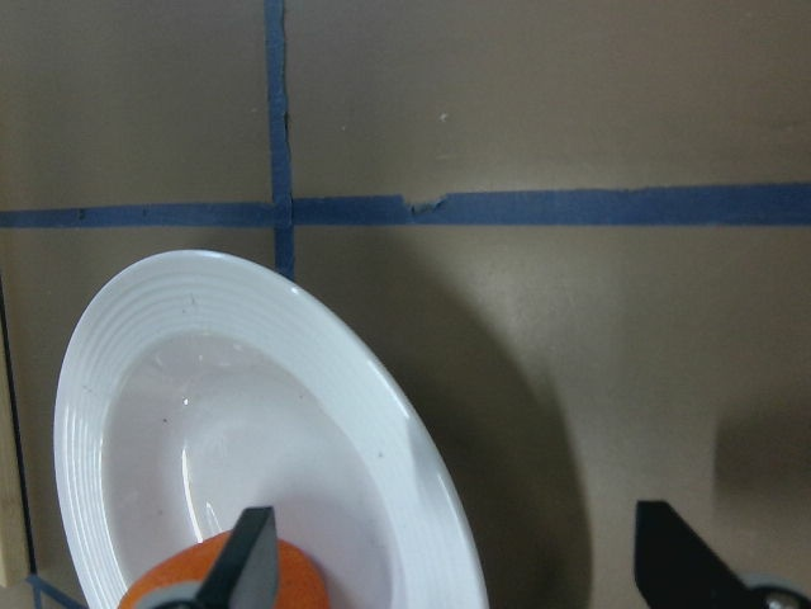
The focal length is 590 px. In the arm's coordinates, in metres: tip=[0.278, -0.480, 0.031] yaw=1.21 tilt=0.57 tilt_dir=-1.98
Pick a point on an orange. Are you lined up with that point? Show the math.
Orange: pixel (302, 590)
Going straight down, the gripper lands at: (451, 516)
Offset right in the picture: about -0.070 m
Offset up in the picture: about -0.049 m
Picture right, in the arm's axes = (cos(yaw), sin(yaw)) = (cos(1.21), sin(1.21)) = (0.353, 0.936)
Picture up, in the arm's axes = (-sin(yaw), cos(yaw)) = (-0.936, 0.353)
Move = offset right * picture right + offset up * picture up = -0.070 * (0.353, 0.936) + (-0.049) * (-0.936, 0.353) = (0.021, -0.083) m
New position = tip + move = (0.278, -0.480) + (0.021, -0.083) = (0.299, -0.563) m
Length of the move = sqrt(0.021^2 + (-0.083)^2) = 0.086 m
Lined up (within 0.02 m)? 0.086 >= 0.02, so no
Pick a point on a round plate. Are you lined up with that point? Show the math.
Round plate: pixel (216, 396)
Going straight down, the gripper lands at: (451, 516)
Offset right in the picture: about -0.121 m
Offset up in the picture: about 0.015 m
Picture right, in the arm's axes = (cos(yaw), sin(yaw)) = (cos(1.21), sin(1.21)) = (0.353, 0.936)
Picture up, in the arm's axes = (-sin(yaw), cos(yaw)) = (-0.936, 0.353)
Move = offset right * picture right + offset up * picture up = -0.121 * (0.353, 0.936) + 0.015 * (-0.936, 0.353) = (-0.057, -0.108) m
New position = tip + move = (0.278, -0.480) + (-0.057, -0.108) = (0.221, -0.588) m
Length of the move = sqrt((-0.057)^2 + (-0.108)^2) = 0.122 m
Lined up (within 0.02 m)? 0.122 >= 0.02, so no
